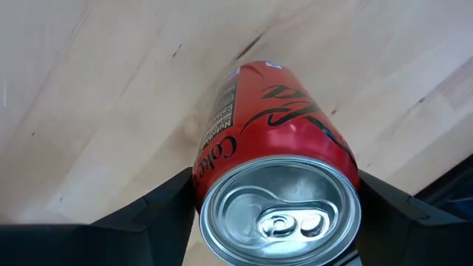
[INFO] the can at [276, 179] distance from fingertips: 4 cm
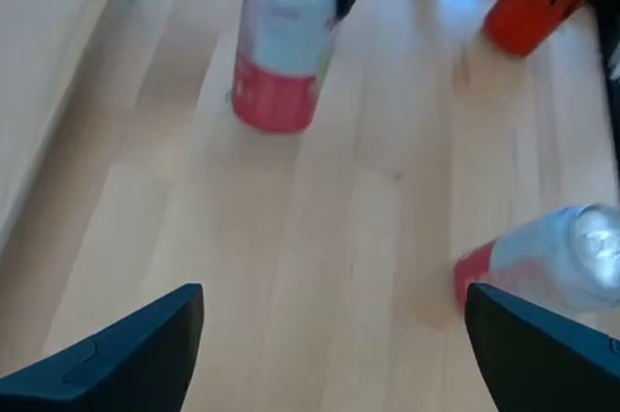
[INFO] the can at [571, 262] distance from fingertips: 20 cm
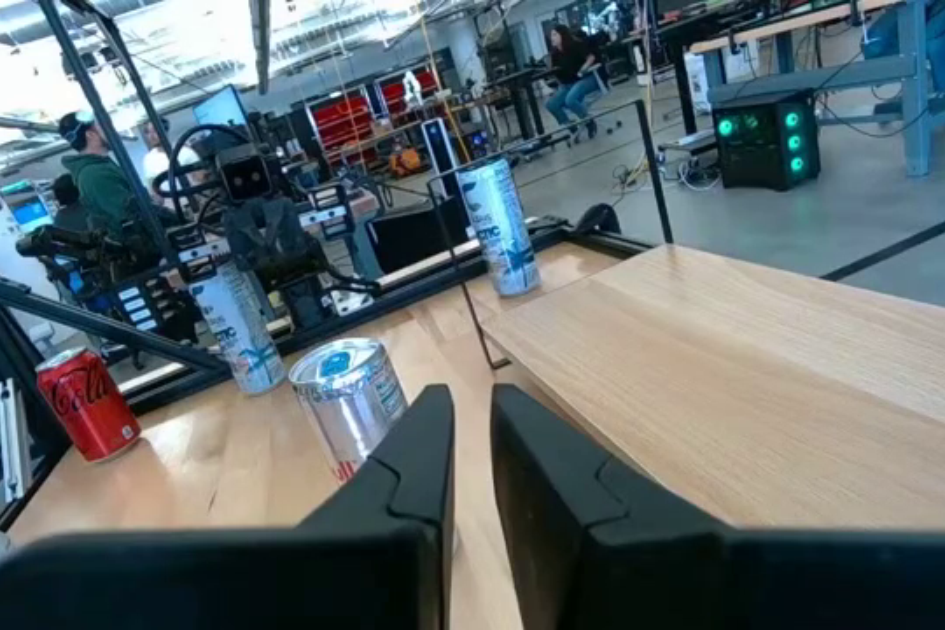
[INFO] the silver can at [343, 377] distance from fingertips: 18 cm
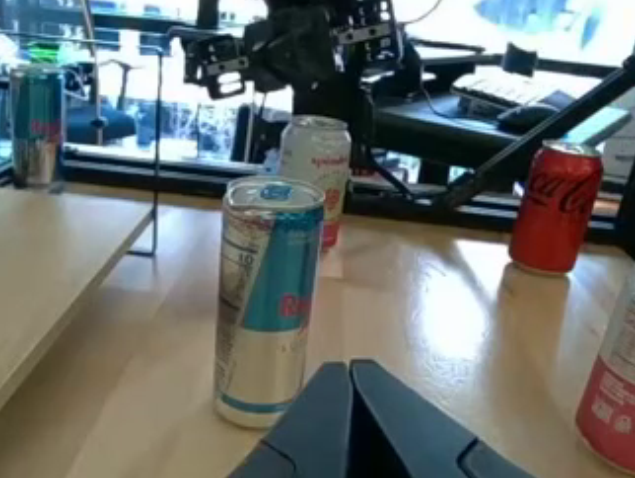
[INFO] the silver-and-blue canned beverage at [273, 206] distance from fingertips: 21 cm
